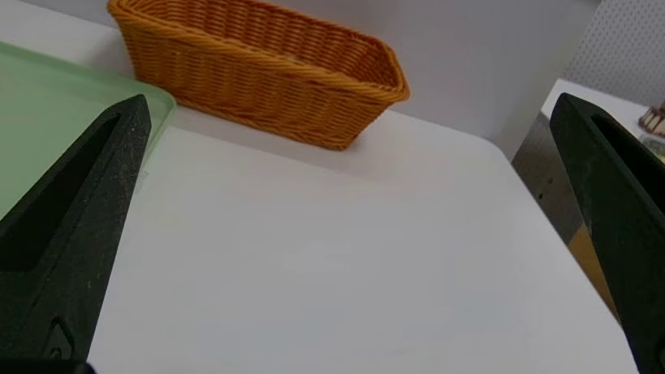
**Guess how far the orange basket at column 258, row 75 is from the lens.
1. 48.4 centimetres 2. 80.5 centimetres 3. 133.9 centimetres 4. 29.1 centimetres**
1

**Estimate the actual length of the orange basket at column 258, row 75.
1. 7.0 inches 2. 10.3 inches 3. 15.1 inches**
2

